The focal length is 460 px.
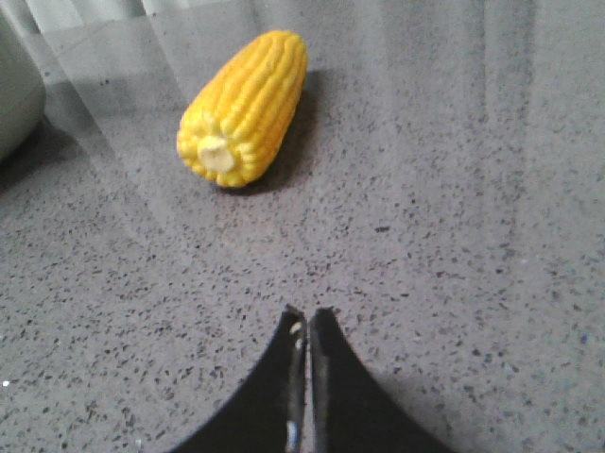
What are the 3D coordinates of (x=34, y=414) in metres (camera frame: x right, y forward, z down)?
(-0.095, 0.164, 0.070)

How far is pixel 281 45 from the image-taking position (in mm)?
291

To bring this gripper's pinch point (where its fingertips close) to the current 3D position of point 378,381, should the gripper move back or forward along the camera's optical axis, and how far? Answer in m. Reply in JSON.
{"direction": "forward", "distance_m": 0.030}

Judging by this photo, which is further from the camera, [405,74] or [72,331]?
[405,74]

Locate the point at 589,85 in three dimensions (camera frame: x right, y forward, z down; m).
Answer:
(0.158, 0.260, -0.073)

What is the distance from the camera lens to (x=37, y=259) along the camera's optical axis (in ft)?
0.776

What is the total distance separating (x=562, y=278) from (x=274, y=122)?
0.147 metres

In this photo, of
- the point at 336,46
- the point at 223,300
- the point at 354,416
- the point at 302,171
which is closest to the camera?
the point at 354,416

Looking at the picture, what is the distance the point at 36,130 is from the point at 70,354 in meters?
0.264

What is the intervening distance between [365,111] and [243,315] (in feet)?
0.534

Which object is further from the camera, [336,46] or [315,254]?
[336,46]

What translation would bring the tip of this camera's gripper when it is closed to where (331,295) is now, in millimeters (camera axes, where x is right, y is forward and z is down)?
(9, 61, -1)

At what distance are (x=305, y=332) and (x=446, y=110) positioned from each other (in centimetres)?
20.6

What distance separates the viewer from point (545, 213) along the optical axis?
0.621ft

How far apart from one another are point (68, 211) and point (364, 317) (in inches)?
7.48

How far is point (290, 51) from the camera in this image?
11.55 inches

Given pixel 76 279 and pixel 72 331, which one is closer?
pixel 72 331

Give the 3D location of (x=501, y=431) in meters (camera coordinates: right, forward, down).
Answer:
(0.053, 0.128, 0.059)

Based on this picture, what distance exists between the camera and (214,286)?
19.5 cm

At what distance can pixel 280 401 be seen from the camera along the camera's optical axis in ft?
0.250

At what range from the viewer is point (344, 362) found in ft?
0.290

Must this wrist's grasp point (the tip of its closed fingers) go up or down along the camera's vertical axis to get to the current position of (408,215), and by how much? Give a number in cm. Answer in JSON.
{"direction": "up", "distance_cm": 3.2}

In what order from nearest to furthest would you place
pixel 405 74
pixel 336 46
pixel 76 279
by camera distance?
pixel 76 279 < pixel 405 74 < pixel 336 46

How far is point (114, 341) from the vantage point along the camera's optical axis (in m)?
0.183

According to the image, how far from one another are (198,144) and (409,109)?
13.1cm

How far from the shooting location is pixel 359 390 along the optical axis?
79 mm

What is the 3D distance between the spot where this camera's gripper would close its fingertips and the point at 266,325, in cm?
5.9
